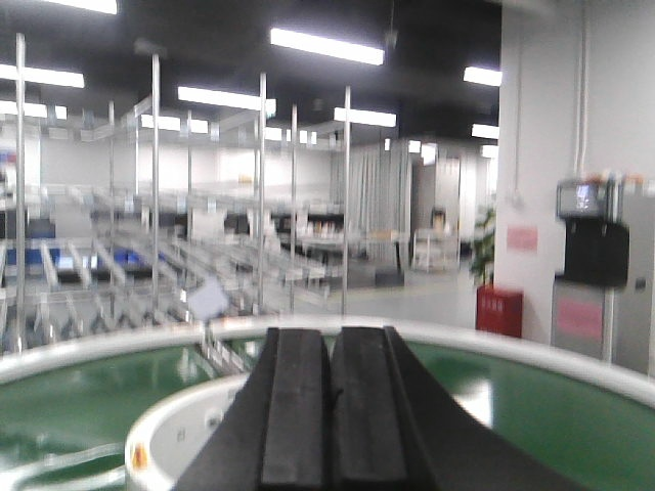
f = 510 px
From the surface at (612, 116) to the surface at (468, 457) it is 391.9 centimetres.
The distance from the camera to the surface at (482, 462) comes out to 7.0 centimetres.
From the viewpoint of this photo, the surface at (555, 130) is 379.5 centimetres away.
